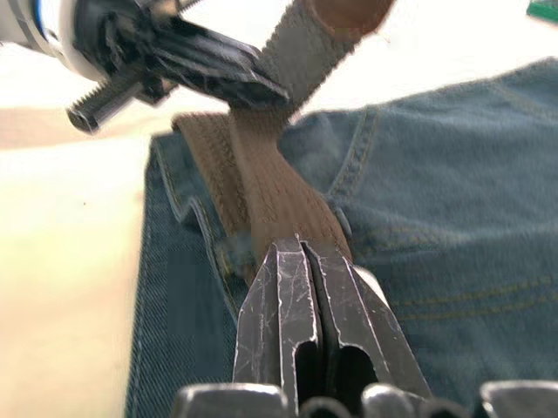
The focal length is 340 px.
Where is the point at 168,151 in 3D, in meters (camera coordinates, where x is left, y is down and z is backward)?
(0.057, -0.029, -0.179)

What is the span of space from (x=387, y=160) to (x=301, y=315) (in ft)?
0.486

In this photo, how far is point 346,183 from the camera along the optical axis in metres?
0.179

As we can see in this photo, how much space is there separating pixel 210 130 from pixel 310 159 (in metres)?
0.060

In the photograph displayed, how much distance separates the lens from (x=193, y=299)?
12.9cm

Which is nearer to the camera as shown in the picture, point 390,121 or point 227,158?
point 227,158

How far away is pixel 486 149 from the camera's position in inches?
7.67

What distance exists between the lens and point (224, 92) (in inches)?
6.60

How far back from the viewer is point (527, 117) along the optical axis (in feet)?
0.728

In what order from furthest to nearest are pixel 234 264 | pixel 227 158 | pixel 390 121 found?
pixel 390 121, pixel 227 158, pixel 234 264

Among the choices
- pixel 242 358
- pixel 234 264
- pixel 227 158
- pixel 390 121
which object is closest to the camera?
pixel 242 358

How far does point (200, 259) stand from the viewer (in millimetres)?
142

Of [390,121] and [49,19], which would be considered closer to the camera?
[49,19]

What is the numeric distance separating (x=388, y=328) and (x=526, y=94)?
0.879 feet

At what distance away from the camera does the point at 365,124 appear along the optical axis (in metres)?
0.218

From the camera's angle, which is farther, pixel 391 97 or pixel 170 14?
pixel 391 97

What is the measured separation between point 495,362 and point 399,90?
21.6 centimetres

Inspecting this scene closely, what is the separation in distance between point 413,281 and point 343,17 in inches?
4.18

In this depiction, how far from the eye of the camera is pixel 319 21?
13.8cm

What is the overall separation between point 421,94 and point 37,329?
0.884 ft

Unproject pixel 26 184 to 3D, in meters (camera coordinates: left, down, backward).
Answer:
(0.143, -0.013, -0.193)

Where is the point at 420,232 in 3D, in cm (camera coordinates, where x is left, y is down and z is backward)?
(-5.9, 1.0, -14.3)

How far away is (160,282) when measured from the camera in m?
0.138
